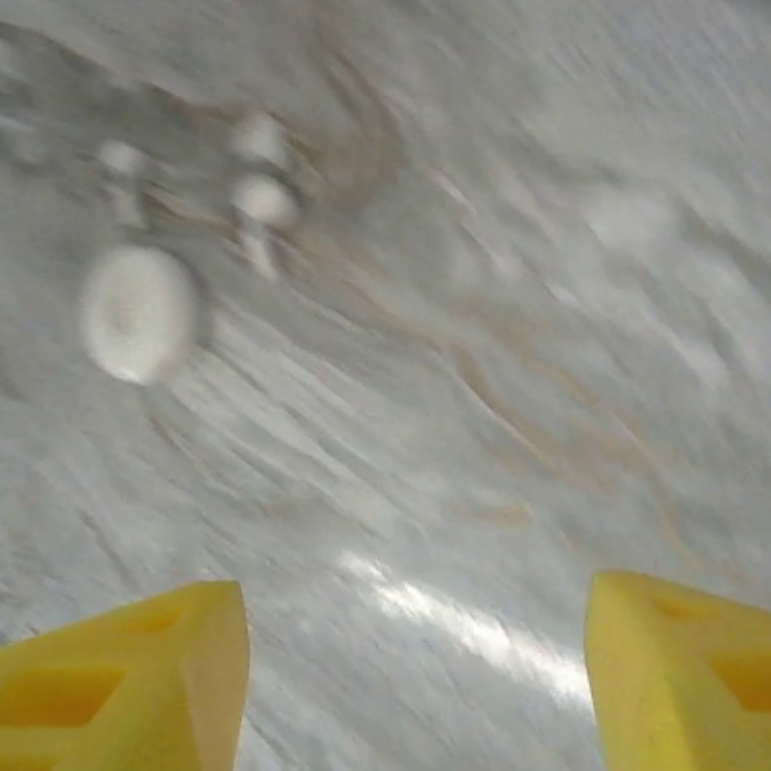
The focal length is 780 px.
sideways offset the white stemmed earbud seen at (266, 206) vs gripper
Give it in metres. Digits only. Positive means right. -> -0.047
How far forward until the jaws are level with the white stemmed earbud seen at (266, 206) in metres? Digits only. -> 0.181
